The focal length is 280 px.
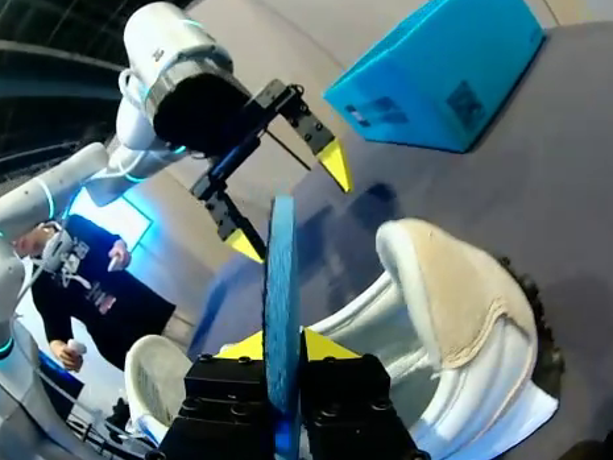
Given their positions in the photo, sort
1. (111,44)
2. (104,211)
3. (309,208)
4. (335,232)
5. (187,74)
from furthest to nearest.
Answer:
(111,44)
(104,211)
(309,208)
(335,232)
(187,74)

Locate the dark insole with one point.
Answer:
[280, 273]

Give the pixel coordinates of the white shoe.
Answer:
(450, 299)

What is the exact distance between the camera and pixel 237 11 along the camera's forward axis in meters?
1.316

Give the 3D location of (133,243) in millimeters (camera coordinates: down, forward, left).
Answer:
(102, 1792, 1288)

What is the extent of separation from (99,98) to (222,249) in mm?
4648

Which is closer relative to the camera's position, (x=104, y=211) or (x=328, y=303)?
(x=328, y=303)

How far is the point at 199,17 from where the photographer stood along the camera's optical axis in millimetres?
1250

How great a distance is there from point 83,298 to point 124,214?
1.107 metres

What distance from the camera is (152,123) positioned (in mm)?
174

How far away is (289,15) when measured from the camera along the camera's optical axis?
1395 millimetres

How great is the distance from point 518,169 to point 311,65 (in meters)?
1.655

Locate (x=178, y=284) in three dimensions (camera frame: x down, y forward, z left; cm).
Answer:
(43.5, 201.9, 101.3)

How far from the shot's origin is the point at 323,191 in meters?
0.592

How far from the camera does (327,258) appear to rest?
380mm

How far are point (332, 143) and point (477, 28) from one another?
0.263 meters

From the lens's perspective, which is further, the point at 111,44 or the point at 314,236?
the point at 111,44

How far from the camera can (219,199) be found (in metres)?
0.241

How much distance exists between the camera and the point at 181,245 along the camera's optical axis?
1966mm
